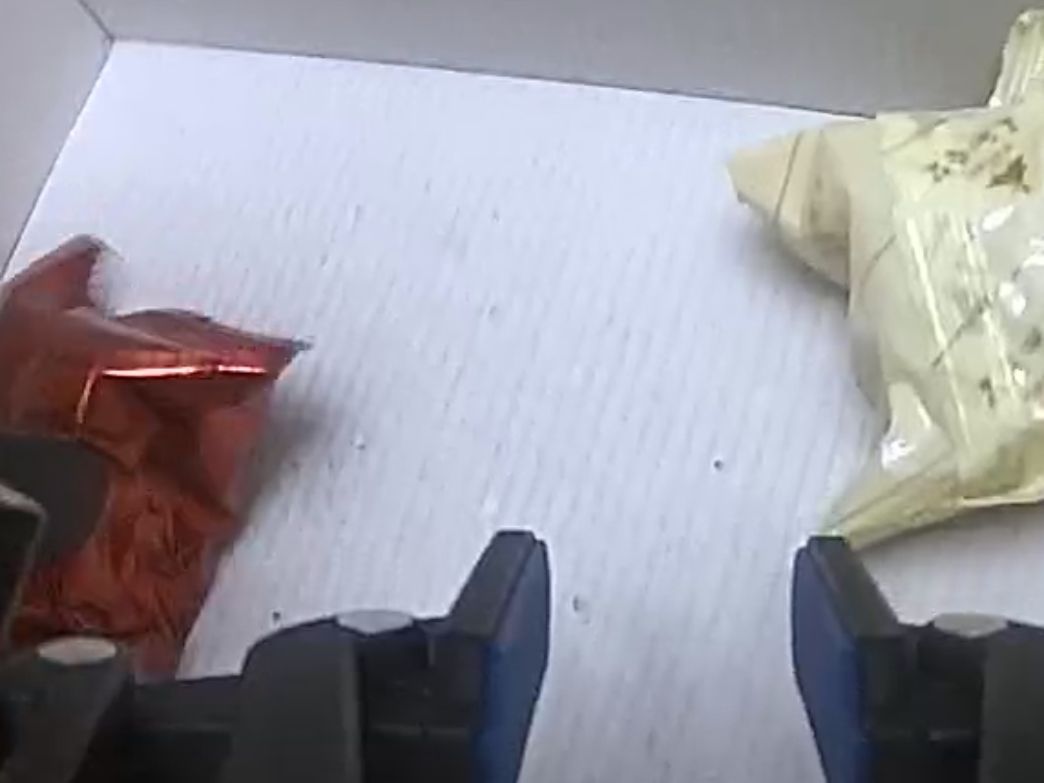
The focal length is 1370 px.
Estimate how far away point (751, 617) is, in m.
0.22
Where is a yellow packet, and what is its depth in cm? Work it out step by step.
Pixel: (959, 221)
Edges: (930, 113), (1034, 501)
Size in pixels = sqrt((1034 - 930)^2 + (501 - 113)^2) = 402 px
Physical size ≈ 6.2 cm
Depth = focal length * physical size / size in pixels = 1370 * 6.2 / 402 = 21.1 cm
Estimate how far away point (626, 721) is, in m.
0.22
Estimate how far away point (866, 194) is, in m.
0.21
